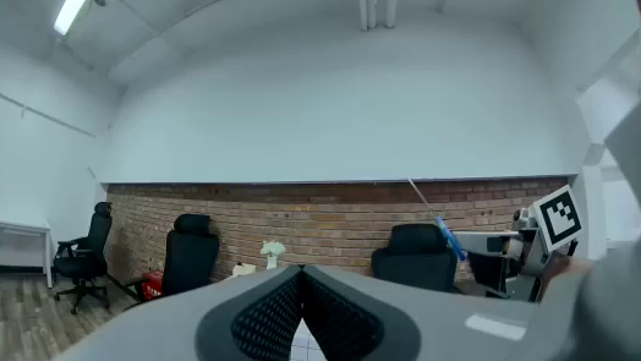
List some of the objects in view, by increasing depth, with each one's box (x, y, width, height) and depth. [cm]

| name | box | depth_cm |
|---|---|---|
| black office chair | [372, 224, 86, 68] | 91.6 |
| white flower | [261, 241, 25, 16] | 104.1 |
| red bag | [141, 270, 22, 30] | 125.4 |
| black office chair | [122, 214, 97, 87] | 129.3 |

